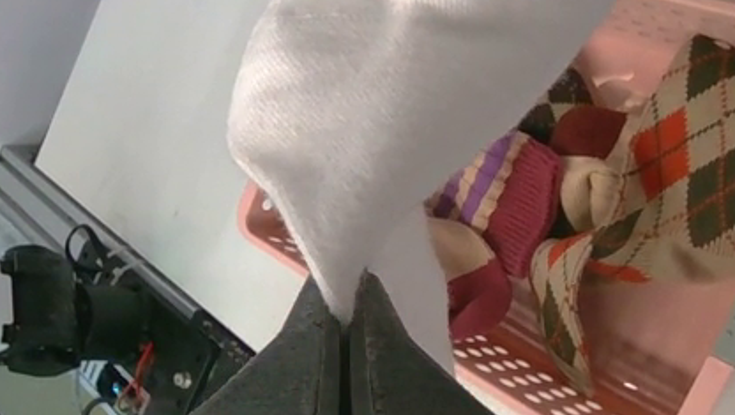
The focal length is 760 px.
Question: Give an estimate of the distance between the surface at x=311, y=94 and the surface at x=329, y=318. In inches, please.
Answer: approximately 1.8 in

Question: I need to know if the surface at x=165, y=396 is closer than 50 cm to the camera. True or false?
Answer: false

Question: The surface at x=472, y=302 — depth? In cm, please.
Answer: approximately 41.5 cm

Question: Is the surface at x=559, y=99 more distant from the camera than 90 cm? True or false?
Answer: false

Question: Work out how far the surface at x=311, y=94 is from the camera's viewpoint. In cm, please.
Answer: approximately 13.9 cm

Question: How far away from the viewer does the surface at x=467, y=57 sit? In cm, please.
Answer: approximately 14.5 cm

